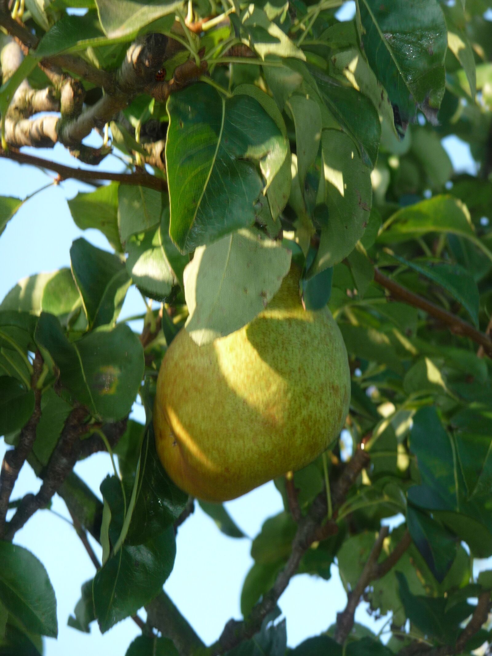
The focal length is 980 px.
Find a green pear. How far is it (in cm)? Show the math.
Pixel: (252, 399)
Endpoints: (169, 474), (335, 324)
Size in the image = √((335 − 169)² + (474 − 324)²) = 224 px
True size ≈ 9.2 cm
Distance = focal length × true size / size in the image = 980 × 9.2 / 224 = 40.2 cm
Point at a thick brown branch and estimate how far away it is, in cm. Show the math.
Pixel: (52, 471)
Endpoints: (10, 538), (86, 411)
Size in the image = √((86 − 10)² + (538 − 411)²) = 148 px
True size ≈ 6.9 cm
Distance = focal length × true size / size in the image = 980 × 6.9 / 148 = 45.7 cm
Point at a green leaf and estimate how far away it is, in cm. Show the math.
Pixel: (217, 163)
Endpoints: (203, 243), (229, 98)
Size in the image = √((229 − 203)² + (243 − 98)²) = 147 px
True size ≈ 5.6 cm
Distance = focal length × true size / size in the image = 980 × 5.6 / 147 = 37.3 cm
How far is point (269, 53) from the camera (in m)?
0.353
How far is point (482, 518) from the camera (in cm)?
49.0
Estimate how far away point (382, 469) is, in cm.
58.2
